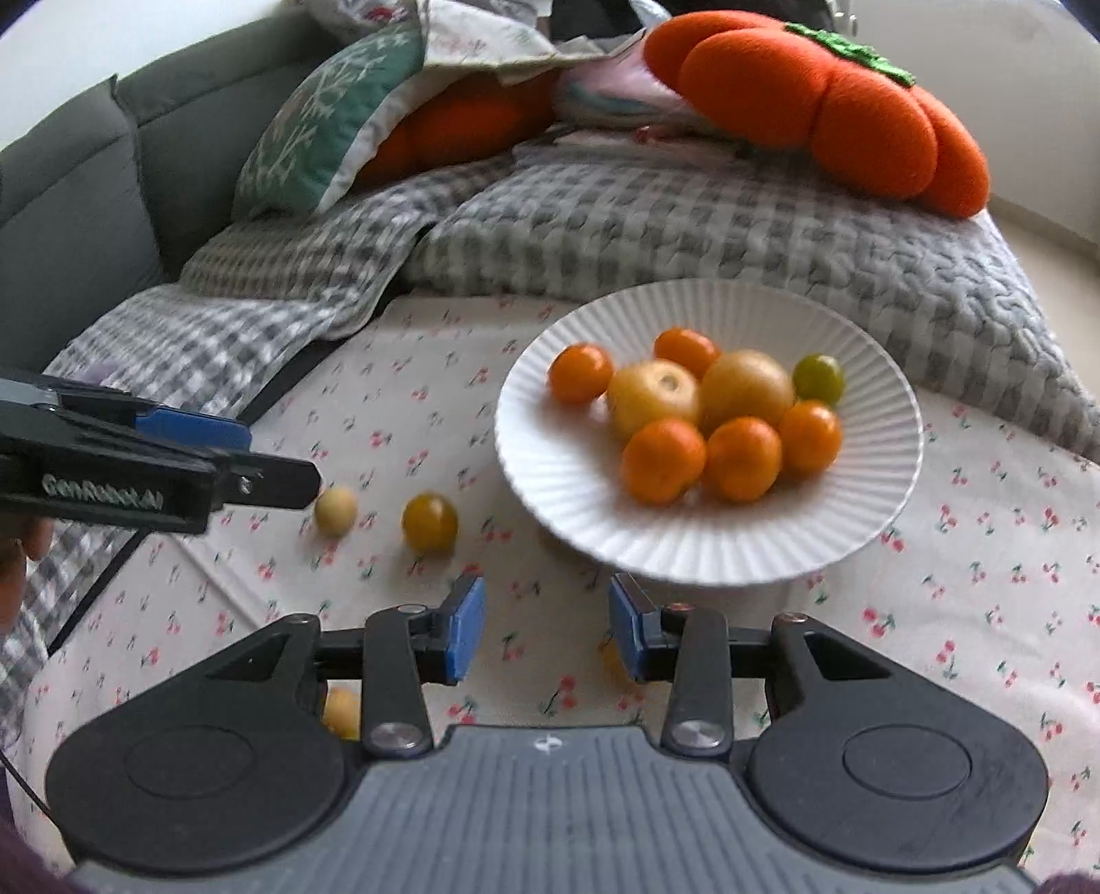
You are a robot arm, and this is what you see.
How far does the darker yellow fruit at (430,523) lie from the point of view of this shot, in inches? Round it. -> Looks like 9 inches.
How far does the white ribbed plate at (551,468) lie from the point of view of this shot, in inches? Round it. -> Looks like 9 inches.
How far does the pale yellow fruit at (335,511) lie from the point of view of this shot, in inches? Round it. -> Looks like 10 inches.
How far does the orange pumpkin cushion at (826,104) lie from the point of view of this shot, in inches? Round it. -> Looks like 11 inches.
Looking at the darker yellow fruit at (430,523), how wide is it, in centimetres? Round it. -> Probably around 3 centimetres.
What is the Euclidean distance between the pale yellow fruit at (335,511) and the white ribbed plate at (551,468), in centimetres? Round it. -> It comes to 12 centimetres.
